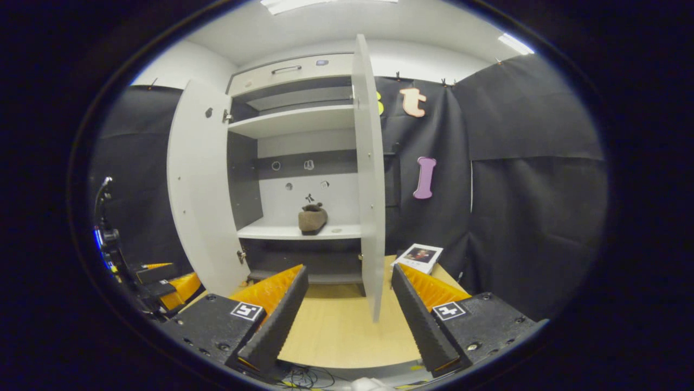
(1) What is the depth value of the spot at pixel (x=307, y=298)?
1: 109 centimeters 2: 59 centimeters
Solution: 2
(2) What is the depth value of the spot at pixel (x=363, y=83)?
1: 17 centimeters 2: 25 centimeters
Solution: 2
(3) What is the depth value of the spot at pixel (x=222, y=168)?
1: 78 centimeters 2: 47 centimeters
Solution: 2
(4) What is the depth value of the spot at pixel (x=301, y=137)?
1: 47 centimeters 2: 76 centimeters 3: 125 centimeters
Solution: 2
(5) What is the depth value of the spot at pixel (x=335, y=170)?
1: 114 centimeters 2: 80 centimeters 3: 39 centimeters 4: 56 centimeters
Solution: 2
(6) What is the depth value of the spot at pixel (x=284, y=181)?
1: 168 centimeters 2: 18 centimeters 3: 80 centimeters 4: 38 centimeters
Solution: 3
